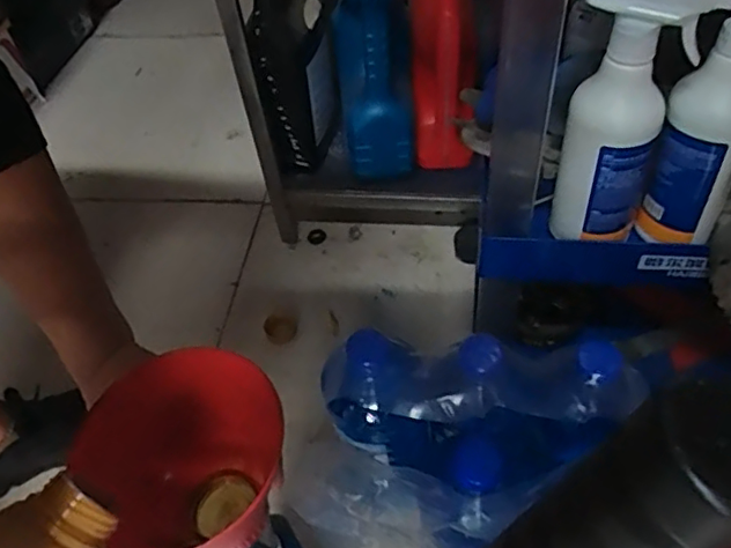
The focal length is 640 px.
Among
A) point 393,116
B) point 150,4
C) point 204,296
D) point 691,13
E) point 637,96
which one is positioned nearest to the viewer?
point 691,13

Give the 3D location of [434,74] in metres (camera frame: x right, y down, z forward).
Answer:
(0.101, -0.293, 0.930)

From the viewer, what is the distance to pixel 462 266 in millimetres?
1024

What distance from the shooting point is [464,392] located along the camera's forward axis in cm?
57.8

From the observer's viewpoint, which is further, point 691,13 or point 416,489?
point 416,489

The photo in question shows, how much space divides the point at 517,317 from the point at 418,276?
0.789 feet

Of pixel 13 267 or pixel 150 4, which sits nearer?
pixel 13 267

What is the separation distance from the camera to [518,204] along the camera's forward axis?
0.591m

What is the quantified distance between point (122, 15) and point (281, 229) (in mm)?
1454

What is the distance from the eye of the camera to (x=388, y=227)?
1.092 metres

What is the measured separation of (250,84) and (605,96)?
539mm

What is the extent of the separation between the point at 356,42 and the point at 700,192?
0.535 meters

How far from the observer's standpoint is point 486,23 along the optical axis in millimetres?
931

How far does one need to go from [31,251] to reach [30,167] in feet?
0.196

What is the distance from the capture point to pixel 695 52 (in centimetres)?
43.0

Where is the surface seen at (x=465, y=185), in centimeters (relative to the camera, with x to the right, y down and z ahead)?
(15.7, -13.9, 100.4)

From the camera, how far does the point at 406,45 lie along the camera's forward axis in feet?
3.022

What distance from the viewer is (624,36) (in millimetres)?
433

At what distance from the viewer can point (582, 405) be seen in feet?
1.800

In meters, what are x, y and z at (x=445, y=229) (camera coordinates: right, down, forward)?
(0.137, -0.076, 1.089)

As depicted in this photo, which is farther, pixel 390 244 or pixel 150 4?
pixel 150 4

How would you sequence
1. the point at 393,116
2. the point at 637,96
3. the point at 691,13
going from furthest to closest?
the point at 393,116 → the point at 637,96 → the point at 691,13

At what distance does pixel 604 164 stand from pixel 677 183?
79 mm
